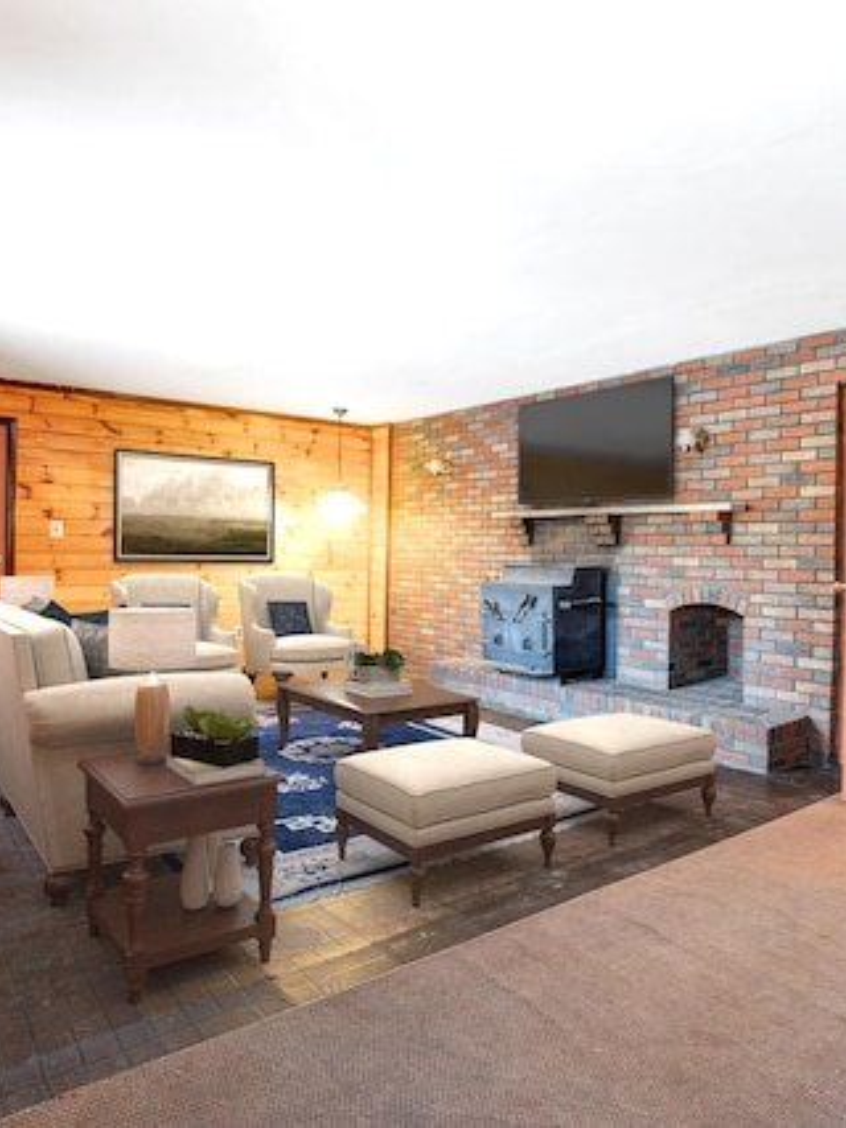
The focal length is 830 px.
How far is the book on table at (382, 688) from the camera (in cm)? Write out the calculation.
Opposite edges: (345, 689), (413, 688)
Actual span ≈ 37.1 cm
Span in the image = √((413 − 345)² + (689 − 688)²) = 68 px
Depth = focal length × actual span / span in the image = 830 × 37.1 / 68 = 452.8 cm
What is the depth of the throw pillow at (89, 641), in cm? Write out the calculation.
Opposite edges: (87, 614), (94, 678)
Actual span ≈ 24.4 cm
Span in the image = √((94 − 87)² + (678 − 614)²) = 64 px
Depth = focal length × actual span / span in the image = 830 × 24.4 / 64 = 316.4 cm
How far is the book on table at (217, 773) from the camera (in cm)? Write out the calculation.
Opposite edges: (169, 768), (268, 769)
Actual span ≈ 27.7 cm
Span in the image = √((268 − 169)² + (769 − 768)²) = 99 px
Depth = focal length × actual span / span in the image = 830 × 27.7 / 99 = 232.2 cm
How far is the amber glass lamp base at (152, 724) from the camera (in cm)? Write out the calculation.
Opposite edges: (152, 675), (152, 763)
Actual span ≈ 26.0 cm
Span in the image = 763 − 675 = 88 px
Depth = focal length × actual span / span in the image = 830 × 26.0 / 88 = 245.2 cm
